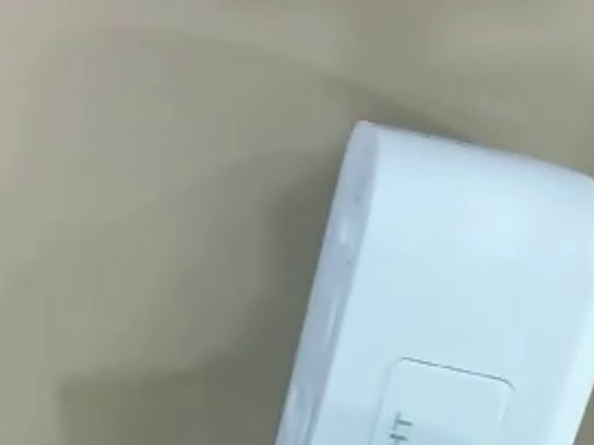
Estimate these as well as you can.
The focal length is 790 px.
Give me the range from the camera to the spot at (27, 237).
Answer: 19cm
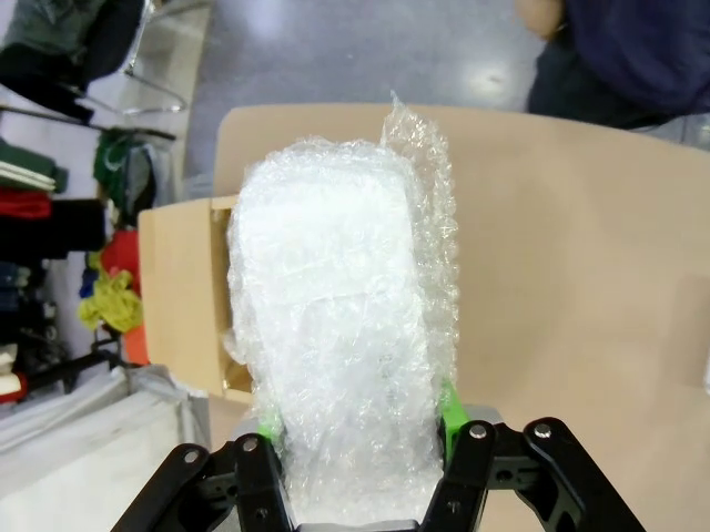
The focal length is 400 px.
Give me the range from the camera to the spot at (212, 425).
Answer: 58cm
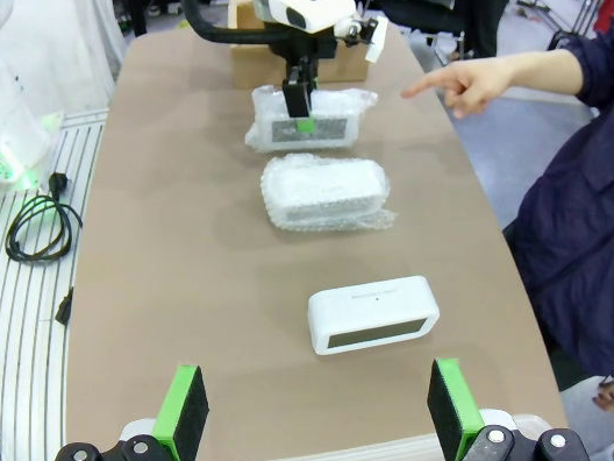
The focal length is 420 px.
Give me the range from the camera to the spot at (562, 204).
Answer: 56cm
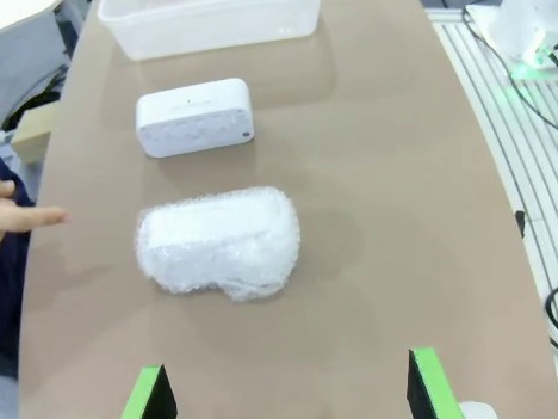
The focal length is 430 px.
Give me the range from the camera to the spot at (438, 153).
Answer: 51cm
